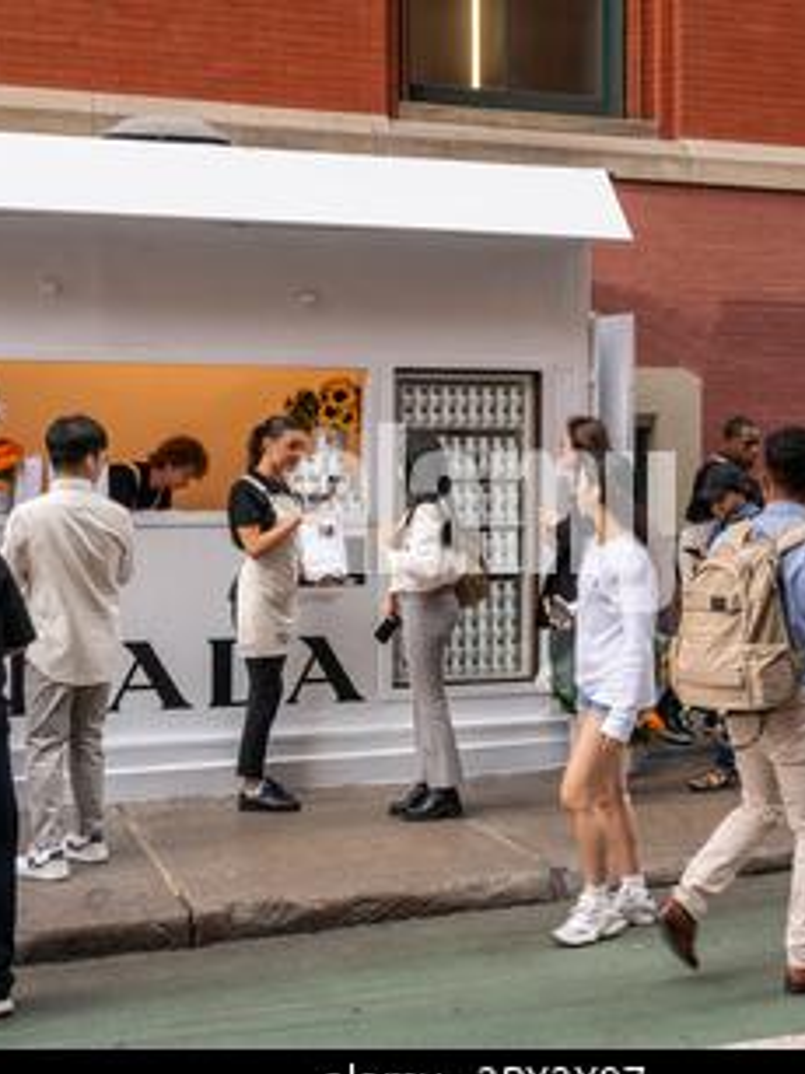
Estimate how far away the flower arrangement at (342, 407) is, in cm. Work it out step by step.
Edge pixels: (347, 376), (347, 433)
Real span ≈ 32.1 cm
Span in the image = 433 − 376 = 57 px
Focal length ≈ 1730 px
Depth = focal length × real span ÷ span in the image = 1730 × 32.1 ÷ 57 = 974.3 cm
